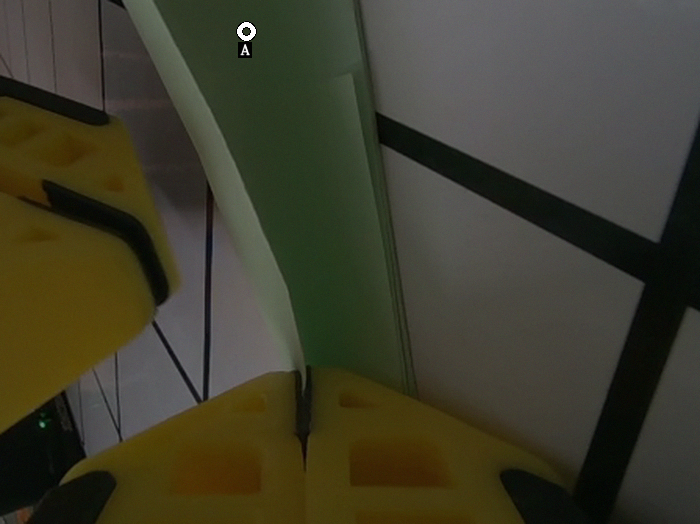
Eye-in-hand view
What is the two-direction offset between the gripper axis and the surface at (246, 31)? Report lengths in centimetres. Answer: Left by 1 cm, then up by 5 cm
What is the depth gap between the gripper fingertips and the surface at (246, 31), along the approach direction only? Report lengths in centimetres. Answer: 2 cm
